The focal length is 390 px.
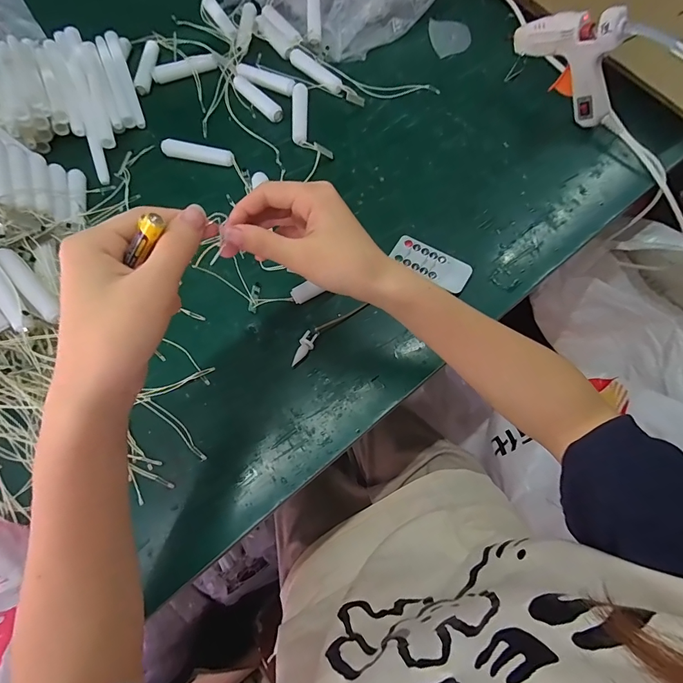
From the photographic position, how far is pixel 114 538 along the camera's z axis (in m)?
0.230

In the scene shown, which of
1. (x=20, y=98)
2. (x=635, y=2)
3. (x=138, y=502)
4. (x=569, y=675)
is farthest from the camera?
(x=635, y=2)

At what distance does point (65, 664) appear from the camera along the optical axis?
210 millimetres

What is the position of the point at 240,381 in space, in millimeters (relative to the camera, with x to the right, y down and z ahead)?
(-101, 40, 382)

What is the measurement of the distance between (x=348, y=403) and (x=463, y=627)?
0.188m

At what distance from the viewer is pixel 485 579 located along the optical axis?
37.5 centimetres

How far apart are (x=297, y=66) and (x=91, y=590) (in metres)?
0.613

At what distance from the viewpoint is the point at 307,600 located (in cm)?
52.8

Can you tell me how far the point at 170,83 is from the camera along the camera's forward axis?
0.539 m

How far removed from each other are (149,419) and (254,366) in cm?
10.9

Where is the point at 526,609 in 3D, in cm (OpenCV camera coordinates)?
(11.9, 17.3, 25.2)

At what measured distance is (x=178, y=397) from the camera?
0.370m

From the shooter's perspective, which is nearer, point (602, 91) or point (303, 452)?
point (303, 452)

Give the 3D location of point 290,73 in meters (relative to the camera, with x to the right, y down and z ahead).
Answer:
(-0.070, -0.367, 0.531)

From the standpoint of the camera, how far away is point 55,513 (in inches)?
7.84

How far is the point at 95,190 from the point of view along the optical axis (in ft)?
1.542

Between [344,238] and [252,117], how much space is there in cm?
35.7

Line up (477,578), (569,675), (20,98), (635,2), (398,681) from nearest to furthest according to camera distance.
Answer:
(569,675) < (398,681) < (477,578) < (20,98) < (635,2)

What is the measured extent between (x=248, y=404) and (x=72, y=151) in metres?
0.397

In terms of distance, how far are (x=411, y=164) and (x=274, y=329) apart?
0.859ft

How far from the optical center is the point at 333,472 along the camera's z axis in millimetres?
642

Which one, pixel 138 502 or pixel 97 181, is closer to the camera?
pixel 138 502

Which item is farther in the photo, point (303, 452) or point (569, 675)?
point (303, 452)
